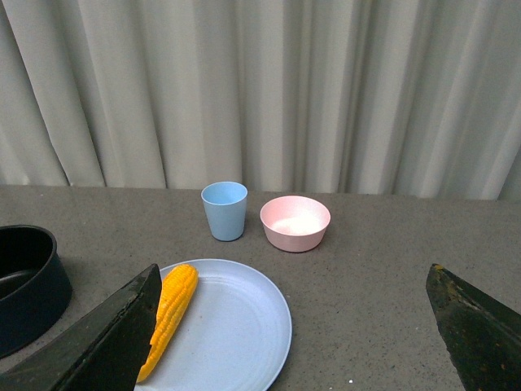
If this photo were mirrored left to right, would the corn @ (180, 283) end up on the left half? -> No.
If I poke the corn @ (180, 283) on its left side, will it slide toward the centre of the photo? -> Yes.
